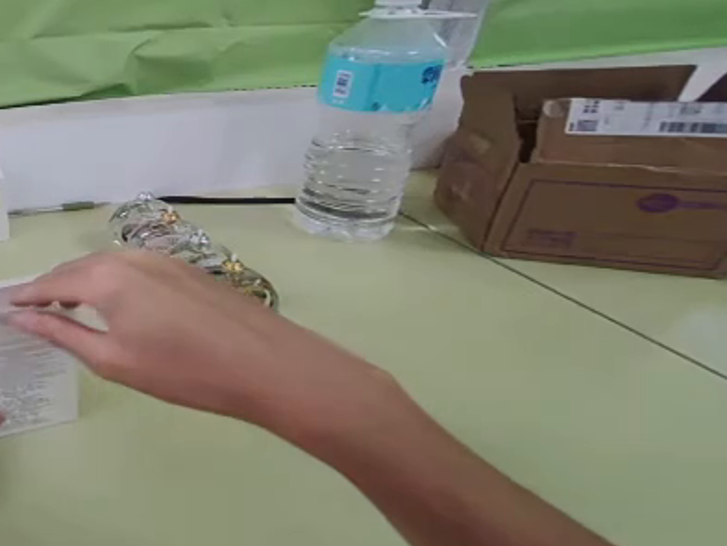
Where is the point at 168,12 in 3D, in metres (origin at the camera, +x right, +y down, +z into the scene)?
(-0.160, -0.382, 0.647)

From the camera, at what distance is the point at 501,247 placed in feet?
2.407

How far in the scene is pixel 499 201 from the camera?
0.695 metres

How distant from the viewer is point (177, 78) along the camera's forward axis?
0.711 metres

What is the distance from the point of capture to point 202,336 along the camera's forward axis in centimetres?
24.7

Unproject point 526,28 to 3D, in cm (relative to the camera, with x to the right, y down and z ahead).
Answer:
(20.5, -39.6, 90.5)

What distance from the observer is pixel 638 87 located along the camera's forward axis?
29.08 inches

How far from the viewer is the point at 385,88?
1.878 feet

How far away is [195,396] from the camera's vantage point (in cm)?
25.7

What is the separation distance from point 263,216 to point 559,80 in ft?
0.965

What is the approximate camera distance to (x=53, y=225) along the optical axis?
62.3cm

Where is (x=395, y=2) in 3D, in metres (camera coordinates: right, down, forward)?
(0.049, -0.286, 0.544)

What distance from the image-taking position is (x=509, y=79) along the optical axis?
2.117 ft
